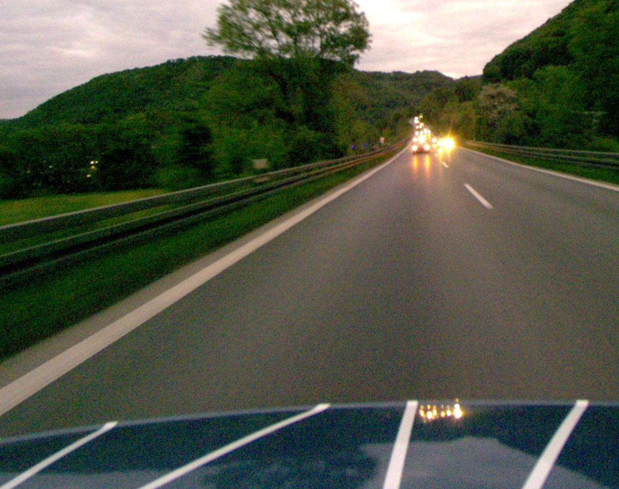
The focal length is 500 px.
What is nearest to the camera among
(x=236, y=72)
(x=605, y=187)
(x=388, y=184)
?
(x=605, y=187)

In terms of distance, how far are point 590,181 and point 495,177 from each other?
4341mm

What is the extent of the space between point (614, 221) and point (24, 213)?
46.2 feet

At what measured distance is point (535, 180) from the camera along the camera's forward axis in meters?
18.0

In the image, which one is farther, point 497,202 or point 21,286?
point 497,202

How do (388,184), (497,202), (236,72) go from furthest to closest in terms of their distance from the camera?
(236,72)
(388,184)
(497,202)

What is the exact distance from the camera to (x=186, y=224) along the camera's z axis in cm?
889

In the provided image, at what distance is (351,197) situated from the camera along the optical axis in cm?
1528

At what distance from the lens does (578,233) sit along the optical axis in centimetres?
799

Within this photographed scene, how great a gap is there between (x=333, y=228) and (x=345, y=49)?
37.0m

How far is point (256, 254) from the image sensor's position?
8.40m

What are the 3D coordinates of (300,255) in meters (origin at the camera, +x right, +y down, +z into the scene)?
(-0.09, 0.15, 7.98)

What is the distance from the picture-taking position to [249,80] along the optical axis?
4154 cm

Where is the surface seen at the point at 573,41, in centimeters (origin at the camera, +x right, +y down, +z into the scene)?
(1900, -1442, 3176)

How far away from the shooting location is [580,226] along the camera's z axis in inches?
341

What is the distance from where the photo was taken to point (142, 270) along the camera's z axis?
686 cm

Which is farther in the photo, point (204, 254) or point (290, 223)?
point (290, 223)

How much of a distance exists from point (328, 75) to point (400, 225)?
36.7 m

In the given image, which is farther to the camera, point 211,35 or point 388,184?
point 211,35

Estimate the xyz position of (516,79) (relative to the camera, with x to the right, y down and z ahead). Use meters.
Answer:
(28.65, -22.53, 63.81)

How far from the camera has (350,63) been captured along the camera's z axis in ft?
165

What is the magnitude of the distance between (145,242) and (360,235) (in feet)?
11.4

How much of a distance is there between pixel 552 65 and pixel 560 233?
6892cm
